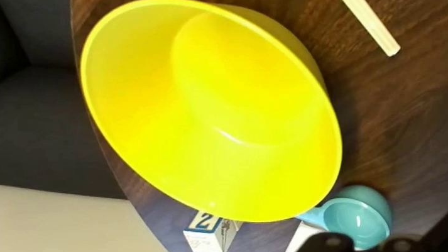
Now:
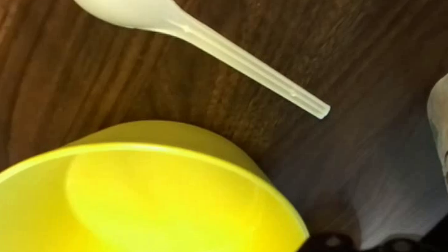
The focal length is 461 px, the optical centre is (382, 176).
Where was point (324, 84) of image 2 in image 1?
[402, 26]
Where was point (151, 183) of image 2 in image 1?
[237, 67]
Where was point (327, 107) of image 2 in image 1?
[397, 47]
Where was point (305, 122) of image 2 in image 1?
[376, 56]
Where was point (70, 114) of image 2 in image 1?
out of view
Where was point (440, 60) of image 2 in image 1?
out of view
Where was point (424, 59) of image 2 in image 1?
out of view
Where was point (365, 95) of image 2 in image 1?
[435, 49]
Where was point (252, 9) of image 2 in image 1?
out of view
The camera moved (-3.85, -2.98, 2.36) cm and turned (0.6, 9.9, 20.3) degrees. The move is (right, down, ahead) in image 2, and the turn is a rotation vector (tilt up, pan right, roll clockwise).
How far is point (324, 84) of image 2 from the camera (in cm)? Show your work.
Same point in image 1: (402, 26)
Lens distortion: small
Without the rotation = (402, 26) rotated by (-0.6, -9.9, -20.3) degrees = (270, 45)
Parallax in x = 270 - 324 = -54 px
Pixels from centre = 270 - 382 = -112 px
Depth = (focal length × move right - pixels from centre × move ahead) / parallax = (461 × (-3.85) - (-112) × 2.36) / (-54) = (-1774.85 - (-264.32)) / (-54) = -1510.53 / (-54) = 28.0 cm
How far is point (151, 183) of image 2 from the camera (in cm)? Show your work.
Same point in image 1: (237, 67)
Lens distortion: small
Without the rotation = (237, 67) rotated by (-0.6, -9.9, -20.3) degrees = (114, 140)
Parallax in y = 140 - 183 = -43 px
Pixels from centre = 140 - 176 = -36 px
Depth = (focal length × move down - pixels from centre × move ahead) / parallax = (461 × (-2.98) - (-36) × 2.36) / (-43) = (-1373.78 - (-84.96)) / (-43) = -1288.82 / (-43) = 30.0 cm
